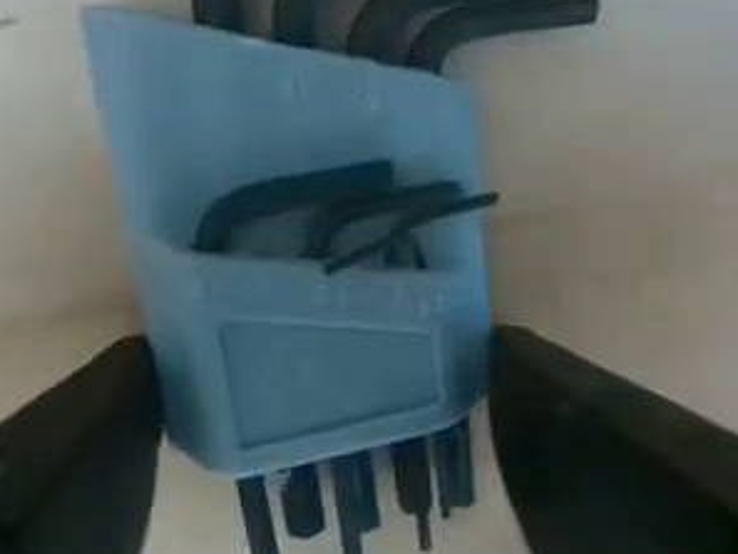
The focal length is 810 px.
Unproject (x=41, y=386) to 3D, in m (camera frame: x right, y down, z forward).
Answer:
(-0.040, 0.013, 0.094)

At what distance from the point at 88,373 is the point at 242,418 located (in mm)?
18

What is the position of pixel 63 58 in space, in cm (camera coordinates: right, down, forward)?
(-3.3, -2.3, 8.2)

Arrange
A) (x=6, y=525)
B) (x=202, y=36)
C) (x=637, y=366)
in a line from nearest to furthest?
(x=6, y=525)
(x=202, y=36)
(x=637, y=366)

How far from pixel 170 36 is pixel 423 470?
61mm

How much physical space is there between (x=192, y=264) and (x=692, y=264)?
0.058m

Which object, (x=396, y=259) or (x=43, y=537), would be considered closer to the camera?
(x=43, y=537)

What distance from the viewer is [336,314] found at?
9.1cm

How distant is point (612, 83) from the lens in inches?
3.59

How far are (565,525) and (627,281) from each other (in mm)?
30

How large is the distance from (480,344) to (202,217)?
0.118 ft

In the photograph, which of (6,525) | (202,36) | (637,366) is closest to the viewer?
(6,525)

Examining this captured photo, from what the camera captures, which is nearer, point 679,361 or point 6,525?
point 6,525

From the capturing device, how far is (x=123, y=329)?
9.3 centimetres

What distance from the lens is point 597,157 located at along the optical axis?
3.69 inches

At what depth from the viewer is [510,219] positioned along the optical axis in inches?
3.75

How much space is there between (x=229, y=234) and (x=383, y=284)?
0.059 ft

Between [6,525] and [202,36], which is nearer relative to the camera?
[6,525]

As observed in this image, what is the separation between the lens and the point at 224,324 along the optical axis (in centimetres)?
8.8

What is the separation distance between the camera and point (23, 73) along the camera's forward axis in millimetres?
82

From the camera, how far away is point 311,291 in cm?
9.0

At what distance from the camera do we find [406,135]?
9.0 cm

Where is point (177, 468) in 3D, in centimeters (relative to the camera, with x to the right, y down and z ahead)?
(-2.4, 2.4, 10.1)
